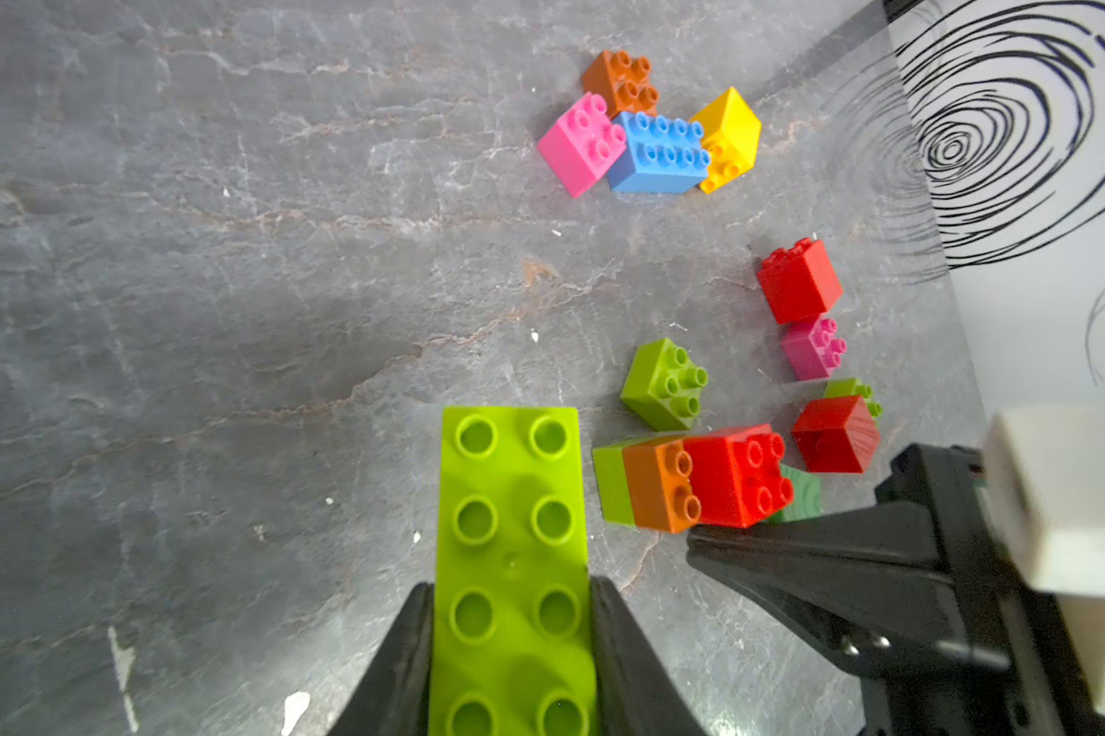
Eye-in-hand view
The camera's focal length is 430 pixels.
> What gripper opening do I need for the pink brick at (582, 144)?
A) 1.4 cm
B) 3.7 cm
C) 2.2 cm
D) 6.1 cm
B)
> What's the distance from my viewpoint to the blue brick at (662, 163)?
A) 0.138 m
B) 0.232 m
B)
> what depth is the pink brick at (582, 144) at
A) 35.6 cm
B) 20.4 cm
B)
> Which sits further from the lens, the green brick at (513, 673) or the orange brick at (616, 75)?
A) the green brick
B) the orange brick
B)
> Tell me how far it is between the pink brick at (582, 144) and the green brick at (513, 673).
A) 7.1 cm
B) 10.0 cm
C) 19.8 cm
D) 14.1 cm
C)
